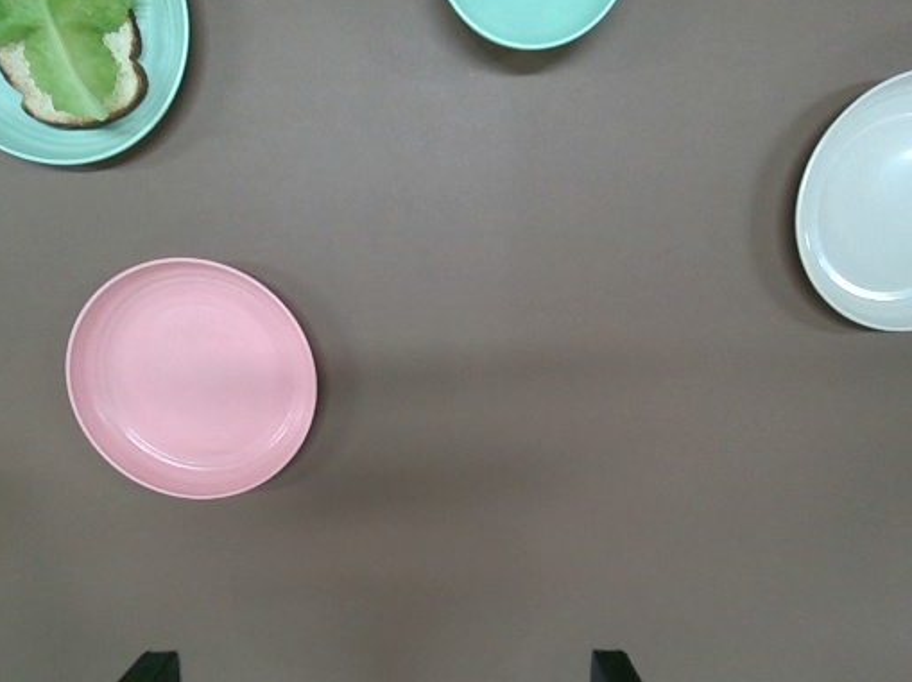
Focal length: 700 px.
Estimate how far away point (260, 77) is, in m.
0.52
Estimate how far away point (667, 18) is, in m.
0.51
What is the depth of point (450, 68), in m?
0.52
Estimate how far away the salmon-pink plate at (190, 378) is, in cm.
55.4
